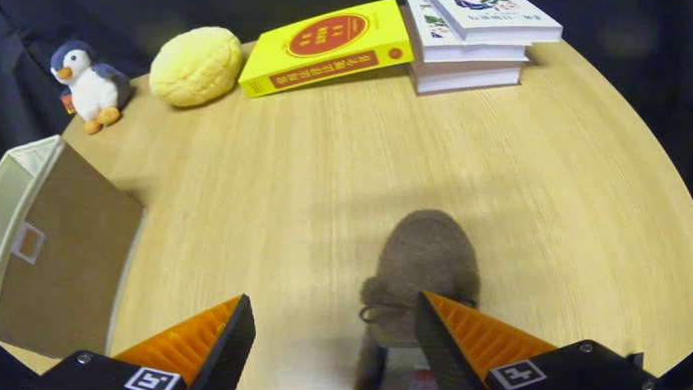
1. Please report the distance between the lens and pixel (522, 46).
35.6 centimeters
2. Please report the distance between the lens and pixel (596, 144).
32.3 centimeters
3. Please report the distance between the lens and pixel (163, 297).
31.5 centimeters
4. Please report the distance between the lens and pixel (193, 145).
45.3 centimeters
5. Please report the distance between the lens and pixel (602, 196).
28.6 centimeters
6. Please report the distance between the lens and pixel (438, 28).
40.0 centimeters
